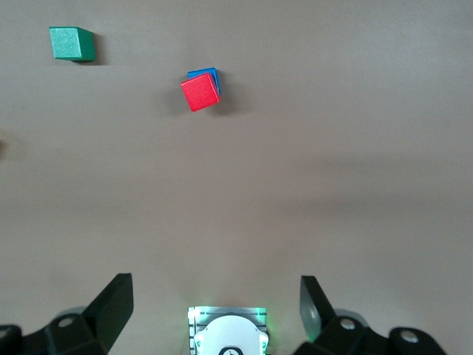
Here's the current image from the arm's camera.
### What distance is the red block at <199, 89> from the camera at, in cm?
Looks like 46.0 centimeters.

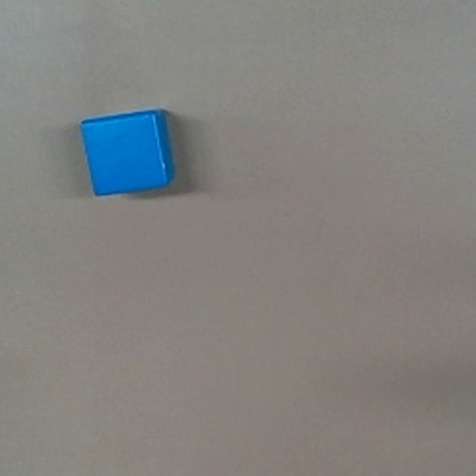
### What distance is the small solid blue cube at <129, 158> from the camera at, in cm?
Looks like 48.3 centimeters.

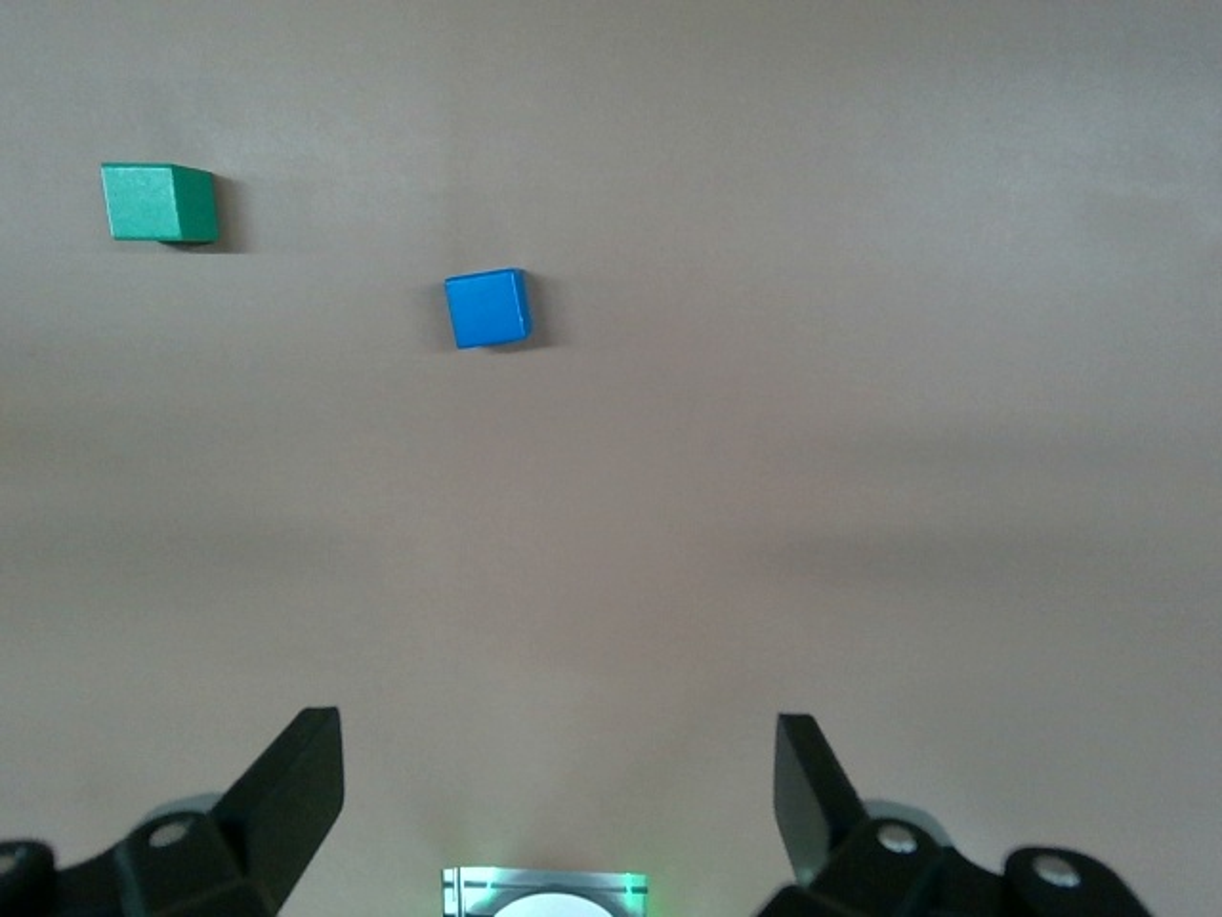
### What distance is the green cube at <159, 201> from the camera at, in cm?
Looks like 49.4 centimeters.

